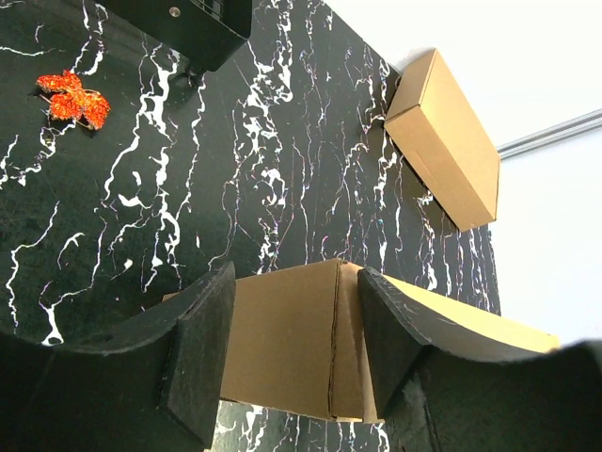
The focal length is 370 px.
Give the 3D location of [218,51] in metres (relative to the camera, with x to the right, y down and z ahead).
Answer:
(-0.072, -0.152, 0.312)

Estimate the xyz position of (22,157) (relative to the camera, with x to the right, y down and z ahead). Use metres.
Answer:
(-0.182, -0.047, 0.236)

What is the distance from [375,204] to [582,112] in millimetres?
579

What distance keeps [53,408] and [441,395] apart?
6.6 centimetres

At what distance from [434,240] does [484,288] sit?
7.39 inches

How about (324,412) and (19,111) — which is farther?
(19,111)

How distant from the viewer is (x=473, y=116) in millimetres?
676

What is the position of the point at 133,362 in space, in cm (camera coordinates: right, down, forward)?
(-3.1, 2.4, 6.6)

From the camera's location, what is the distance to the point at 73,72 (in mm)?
269

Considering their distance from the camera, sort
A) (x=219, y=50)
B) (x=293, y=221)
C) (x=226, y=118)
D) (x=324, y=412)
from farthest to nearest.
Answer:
(x=293, y=221) > (x=226, y=118) > (x=219, y=50) > (x=324, y=412)

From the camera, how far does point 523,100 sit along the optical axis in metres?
0.730

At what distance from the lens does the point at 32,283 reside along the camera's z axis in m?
0.224

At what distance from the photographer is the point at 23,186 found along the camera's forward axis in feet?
0.763

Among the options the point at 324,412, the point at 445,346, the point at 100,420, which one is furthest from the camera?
the point at 324,412

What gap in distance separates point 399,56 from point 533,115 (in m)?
0.352

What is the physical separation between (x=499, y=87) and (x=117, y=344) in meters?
0.813

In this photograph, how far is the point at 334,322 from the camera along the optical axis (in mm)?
153

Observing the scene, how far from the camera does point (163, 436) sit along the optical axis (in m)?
0.081

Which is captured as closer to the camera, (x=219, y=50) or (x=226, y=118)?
(x=219, y=50)

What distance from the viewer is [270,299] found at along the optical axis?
0.619ft

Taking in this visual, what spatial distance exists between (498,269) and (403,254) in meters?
0.352

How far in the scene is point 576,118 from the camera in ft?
2.500

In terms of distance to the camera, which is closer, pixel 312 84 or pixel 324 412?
pixel 324 412
